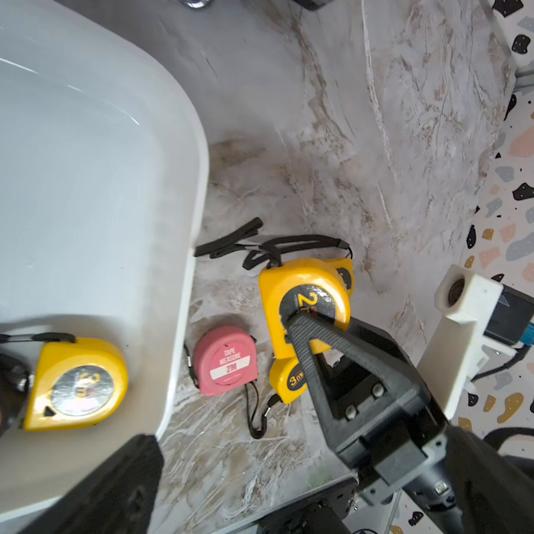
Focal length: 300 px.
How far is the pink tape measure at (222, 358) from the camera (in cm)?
29.0
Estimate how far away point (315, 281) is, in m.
0.174
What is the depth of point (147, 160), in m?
0.215
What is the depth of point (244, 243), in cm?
28.2
